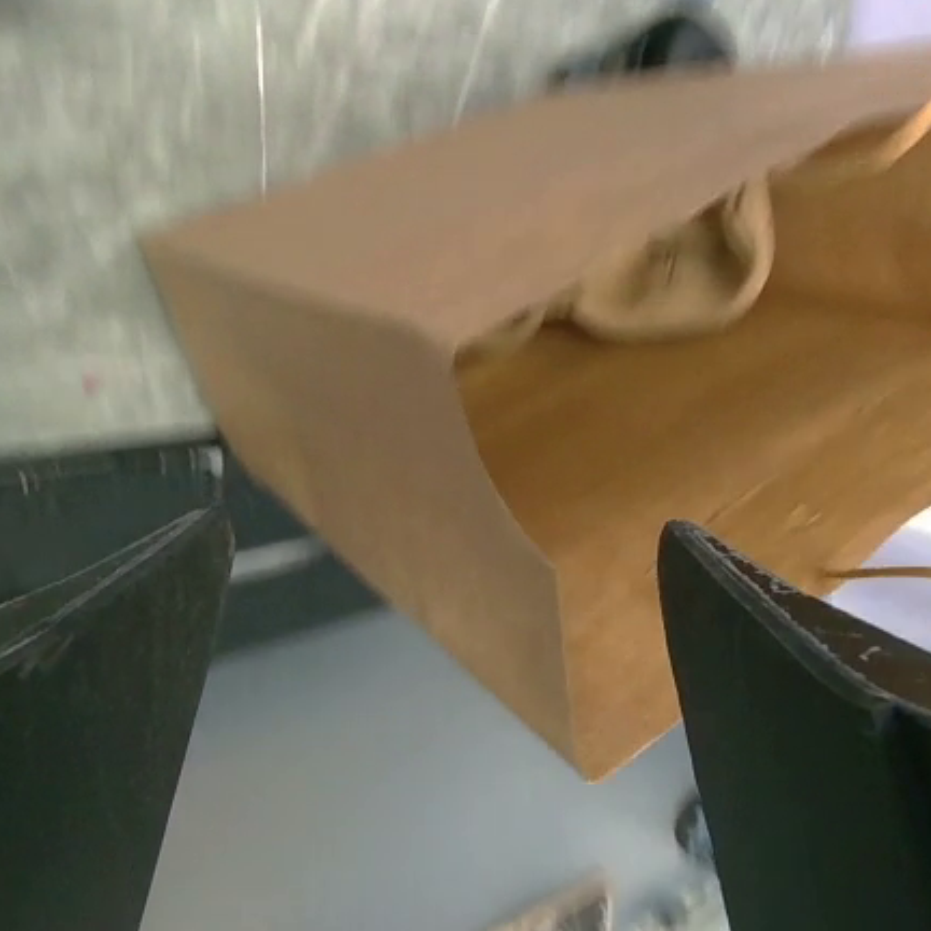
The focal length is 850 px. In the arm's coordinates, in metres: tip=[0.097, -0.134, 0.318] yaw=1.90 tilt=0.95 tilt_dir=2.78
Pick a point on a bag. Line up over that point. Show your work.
Bag: pixel (451, 498)
Spot straight below the gripper: (8, 359)
Gap right in the image ≈ 0.030 m
Gap up in the image ≈ -0.008 m
Image right, in the arm's axes = (cos(yaw), sin(yaw)) = (cos(1.90), sin(1.90)) = (-0.323, 0.946)
Image up, in the arm's axes = (-sin(yaw), cos(yaw)) = (-0.946, -0.323)
Move = gap right × image right + gap up × image up = 0.030 × (-0.323, 0.946) + (-0.008) × (-0.946, -0.323) = (-0.002, 0.031) m
Goal = tip + move = (0.097, -0.134) + (-0.002, 0.031) = (0.095, -0.103) m
Length of the move = √((-0.002)² + 0.031²) = 0.031 m
Lined up to begin with (within 0.02 m)? 0.031 ≥ 0.02, so no
